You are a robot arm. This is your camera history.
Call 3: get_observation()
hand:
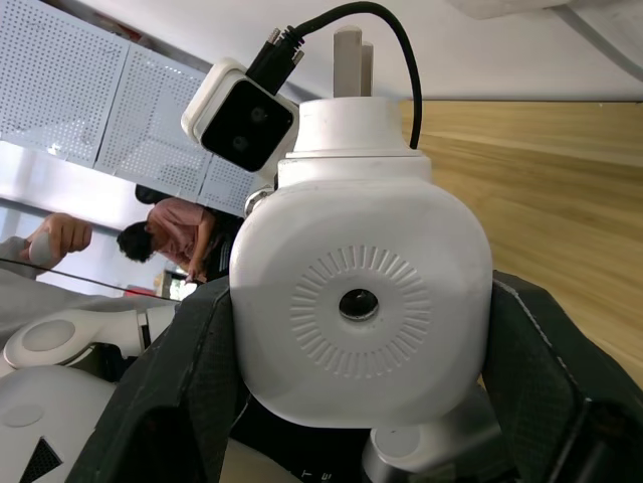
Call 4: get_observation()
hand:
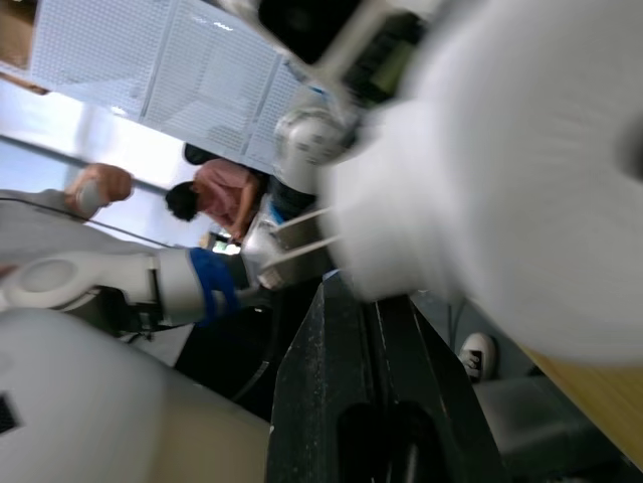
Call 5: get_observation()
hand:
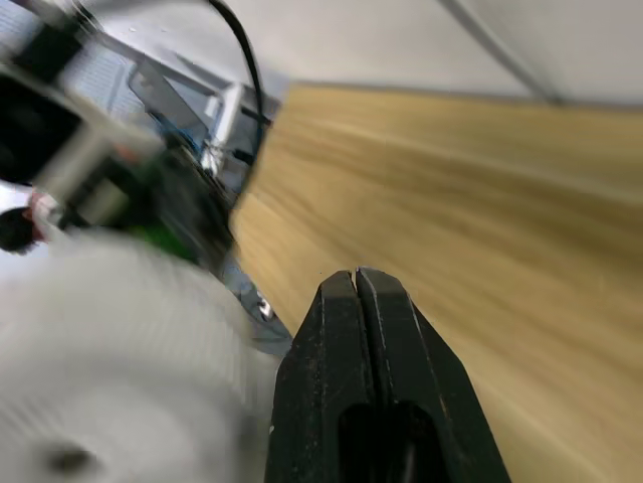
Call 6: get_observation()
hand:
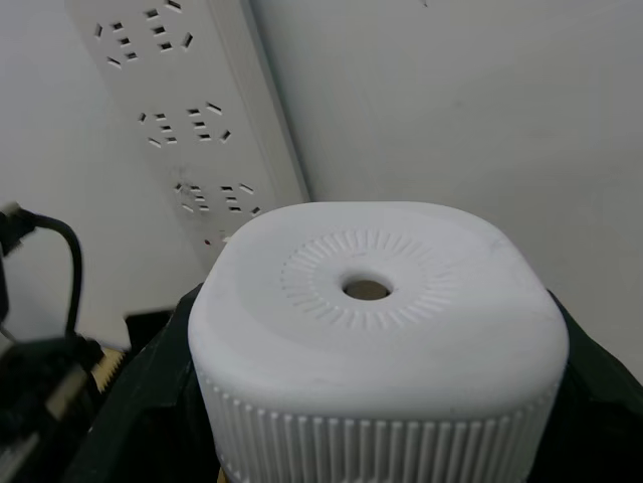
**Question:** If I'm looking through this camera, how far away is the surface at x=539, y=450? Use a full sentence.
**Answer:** Seen from the camera, the surface at x=539, y=450 lies at a depth of 67 millimetres.

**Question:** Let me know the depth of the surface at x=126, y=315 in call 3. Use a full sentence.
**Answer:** Judging by eye, the surface at x=126, y=315 in call 3 is 360 millimetres from the camera.

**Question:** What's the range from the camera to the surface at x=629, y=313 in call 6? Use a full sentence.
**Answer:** The range from the camera to the surface at x=629, y=313 in call 6 is 187 millimetres.

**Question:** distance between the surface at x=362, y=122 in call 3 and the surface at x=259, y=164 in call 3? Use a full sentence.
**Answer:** From the surface at x=362, y=122 in call 3 to the surface at x=259, y=164 in call 3 it is 170 millimetres.

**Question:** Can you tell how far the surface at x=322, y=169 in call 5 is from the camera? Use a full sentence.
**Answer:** Judging by eye, the surface at x=322, y=169 in call 5 is 467 millimetres from the camera.

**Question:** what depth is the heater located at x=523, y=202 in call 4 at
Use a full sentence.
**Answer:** Along the camera's viewing axis, the heater located at x=523, y=202 in call 4 is 57 millimetres out.

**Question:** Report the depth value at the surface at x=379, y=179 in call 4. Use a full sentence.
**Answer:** The depth of the surface at x=379, y=179 in call 4 is 69 millimetres.

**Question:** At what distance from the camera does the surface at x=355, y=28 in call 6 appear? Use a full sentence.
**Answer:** The surface at x=355, y=28 in call 6 lies at roughly 173 millimetres from the camera.

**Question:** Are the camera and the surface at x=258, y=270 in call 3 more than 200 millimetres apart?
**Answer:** no

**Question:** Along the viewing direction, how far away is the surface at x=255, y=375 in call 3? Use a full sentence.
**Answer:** The estimated depth of the surface at x=255, y=375 in call 3 from the camera is 87 millimetres.

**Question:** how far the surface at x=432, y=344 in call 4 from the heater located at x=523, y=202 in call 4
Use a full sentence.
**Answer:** A straight line from the surface at x=432, y=344 in call 4 to the heater located at x=523, y=202 in call 4 would be 28 millimetres long.

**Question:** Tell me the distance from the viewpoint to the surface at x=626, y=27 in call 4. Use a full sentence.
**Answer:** Along the camera's viewing axis, the surface at x=626, y=27 in call 4 is 50 millimetres out.

